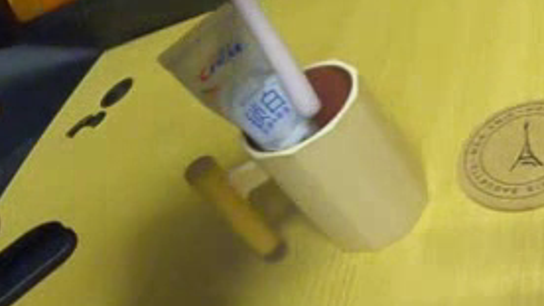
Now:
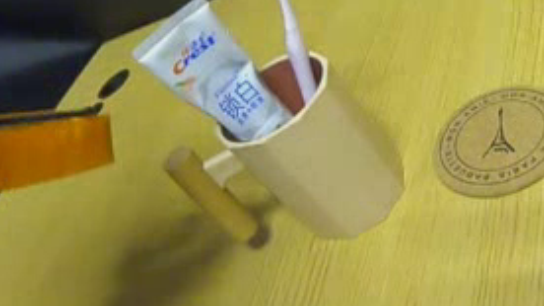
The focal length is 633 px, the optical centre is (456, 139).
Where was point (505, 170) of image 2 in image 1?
[533, 184]
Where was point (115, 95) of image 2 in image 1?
[119, 104]
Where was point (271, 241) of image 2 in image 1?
[290, 255]
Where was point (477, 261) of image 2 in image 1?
[508, 274]
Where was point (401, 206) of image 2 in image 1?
[425, 219]
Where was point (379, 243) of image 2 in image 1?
[405, 256]
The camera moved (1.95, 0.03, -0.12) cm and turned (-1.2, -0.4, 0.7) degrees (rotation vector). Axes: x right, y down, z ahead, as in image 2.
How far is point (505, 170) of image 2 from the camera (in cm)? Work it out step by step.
Match in image 1: (533, 184)
Lens distortion: too large to triangulate
Estimated depth ≈ 36.9 cm
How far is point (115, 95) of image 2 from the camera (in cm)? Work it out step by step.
Match in image 1: (119, 104)
Lens distortion: too large to triangulate
Estimated depth ≈ 70.8 cm
